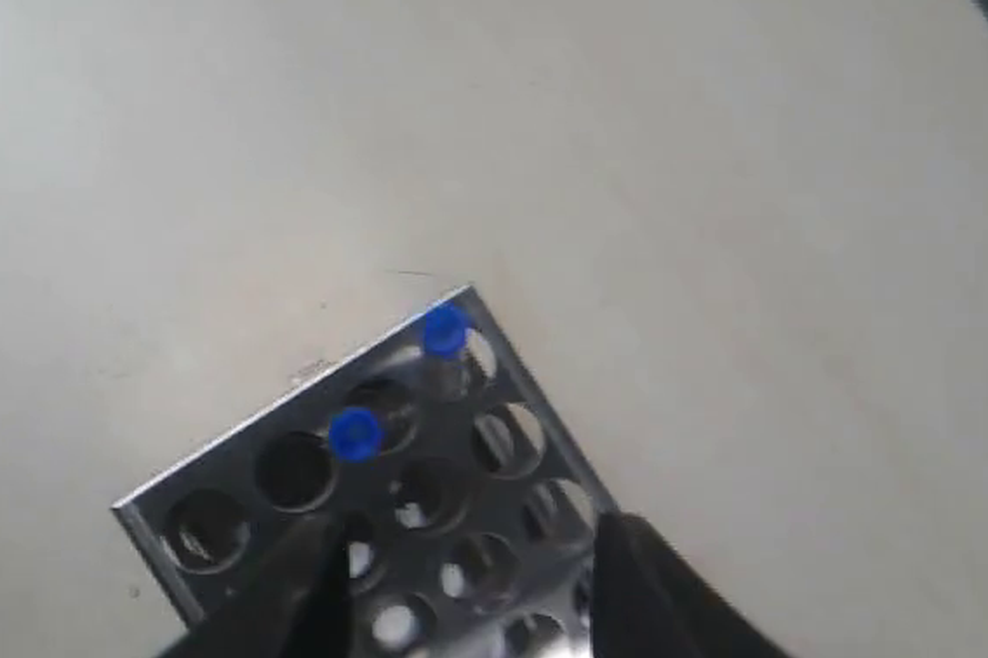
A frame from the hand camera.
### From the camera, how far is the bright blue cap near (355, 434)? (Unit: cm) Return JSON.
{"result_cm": 19.4}

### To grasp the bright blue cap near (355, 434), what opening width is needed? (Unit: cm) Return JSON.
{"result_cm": 1.2}

